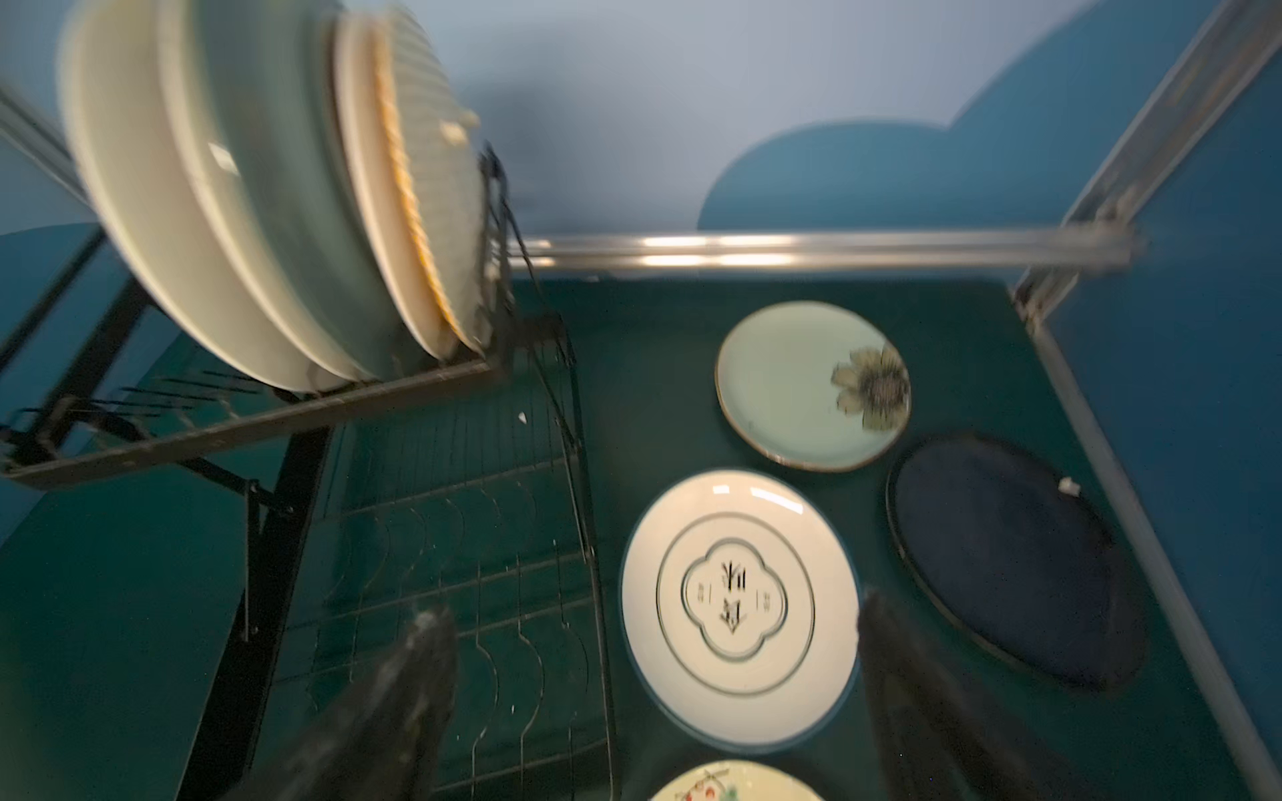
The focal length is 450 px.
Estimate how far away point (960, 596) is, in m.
0.362
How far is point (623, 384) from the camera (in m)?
0.526
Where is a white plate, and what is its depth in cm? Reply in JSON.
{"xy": [738, 679], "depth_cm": 35.2}
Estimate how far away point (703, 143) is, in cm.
47.5
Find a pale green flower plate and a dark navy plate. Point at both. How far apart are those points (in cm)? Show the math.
Pale green flower plate: pixel (798, 388), depth ≈ 48.4 cm
Dark navy plate: pixel (1012, 555), depth ≈ 37.3 cm
Difference across the image ≈ 18.7 cm
Depth difference = 48.4 - 37.3 = 11.1 cm
Distance = √(difference across the image² + depth difference²) = √(18.7² + 11.1²) = 21.7 cm
